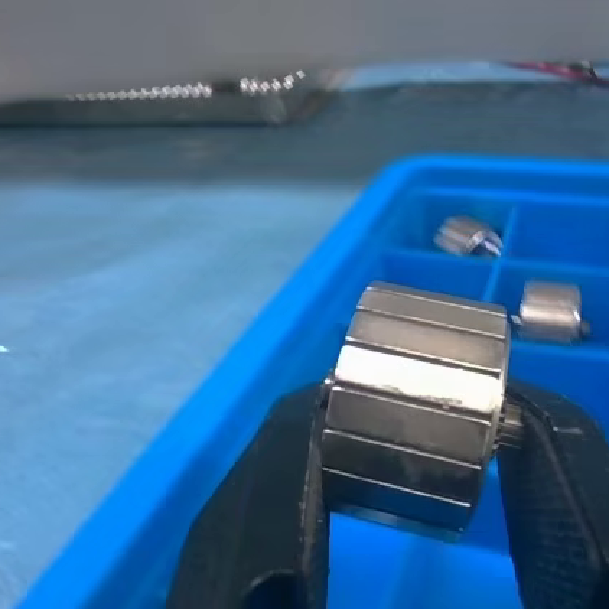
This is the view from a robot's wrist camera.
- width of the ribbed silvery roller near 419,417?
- ~1.1in
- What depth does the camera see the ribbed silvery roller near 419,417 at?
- ~3.1in
